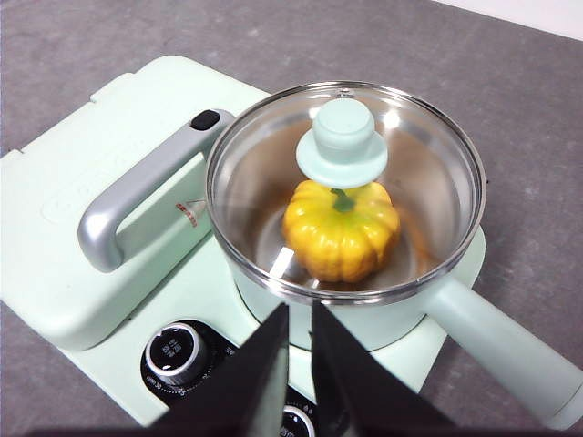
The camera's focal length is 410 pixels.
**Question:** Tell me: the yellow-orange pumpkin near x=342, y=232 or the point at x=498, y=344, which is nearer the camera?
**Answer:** The point at x=498, y=344.

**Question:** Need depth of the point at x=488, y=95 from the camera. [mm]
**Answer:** 487mm.

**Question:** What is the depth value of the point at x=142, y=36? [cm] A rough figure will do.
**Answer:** 59cm.

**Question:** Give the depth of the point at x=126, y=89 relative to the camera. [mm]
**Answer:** 382mm.

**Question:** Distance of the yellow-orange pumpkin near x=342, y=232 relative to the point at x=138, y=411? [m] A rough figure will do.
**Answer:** 0.17m.

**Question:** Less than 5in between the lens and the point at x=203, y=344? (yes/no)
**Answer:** No.

